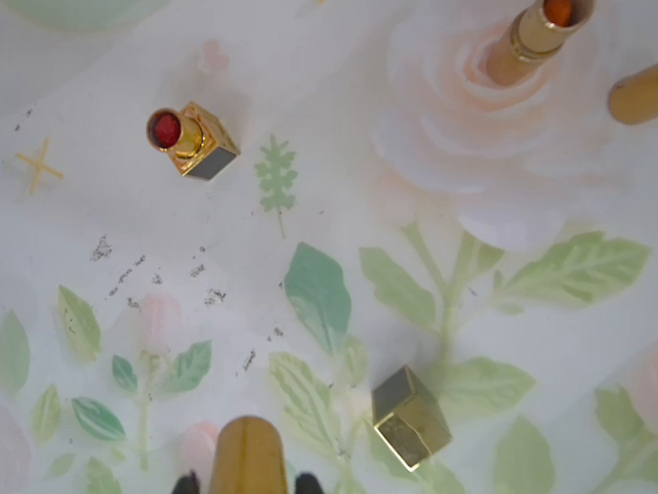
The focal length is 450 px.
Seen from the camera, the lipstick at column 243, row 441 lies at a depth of 11.2 cm.
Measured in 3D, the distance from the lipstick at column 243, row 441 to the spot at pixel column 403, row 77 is 17.2 cm.
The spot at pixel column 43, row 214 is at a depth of 23.7 cm.
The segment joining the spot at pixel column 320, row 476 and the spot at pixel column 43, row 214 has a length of 20.6 cm.
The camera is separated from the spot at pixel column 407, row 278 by 23.0 cm.
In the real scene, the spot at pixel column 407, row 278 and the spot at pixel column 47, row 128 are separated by 21.3 cm, point to point.
